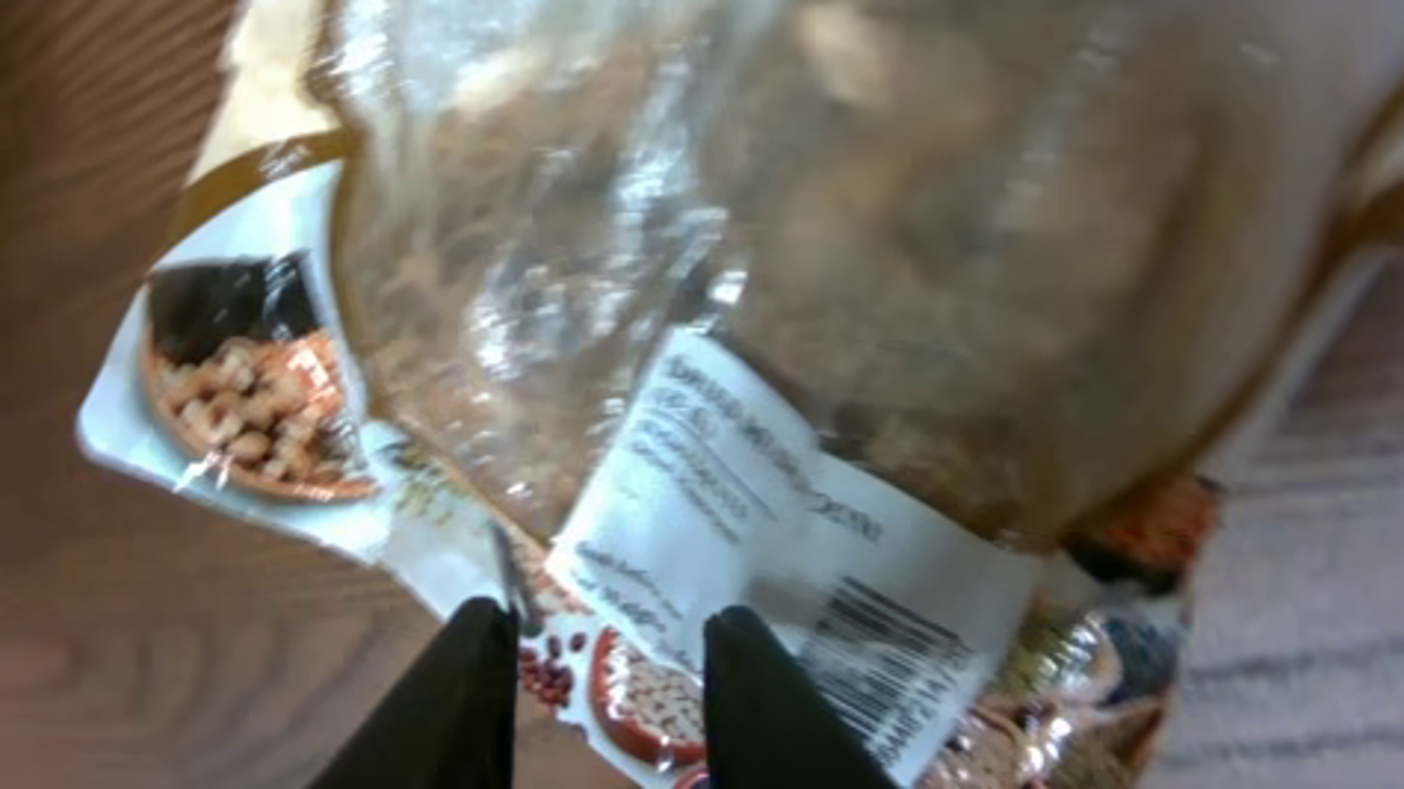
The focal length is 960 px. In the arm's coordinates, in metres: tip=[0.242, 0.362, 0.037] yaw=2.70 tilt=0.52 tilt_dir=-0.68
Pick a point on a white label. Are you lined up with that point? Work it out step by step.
White label: pixel (820, 557)
Going straight down, the gripper lands at: (674, 586)
Gap right in the picture ≈ 0.014 m
Gap up in the picture ≈ 0.007 m
Picture right, in the arm's axes = (cos(yaw), sin(yaw)) = (cos(2.70), sin(2.70)) = (-0.904, 0.427)
Picture up, in the arm's axes = (-sin(yaw), cos(yaw)) = (-0.427, -0.904)
Move = gap right × picture right + gap up × picture up = 0.014 × (-0.904, 0.427) + 0.007 × (-0.427, -0.904) = (-0.016, 0.000) m
Goal = tip + move = (0.242, 0.362) + (-0.016, 0.000) = (0.226, 0.362) m
Length of the move = √((-0.016)² + 0.000²) = 0.016 m
Lined up (within 0.02 m)? 0.016 < 0.02, so yes
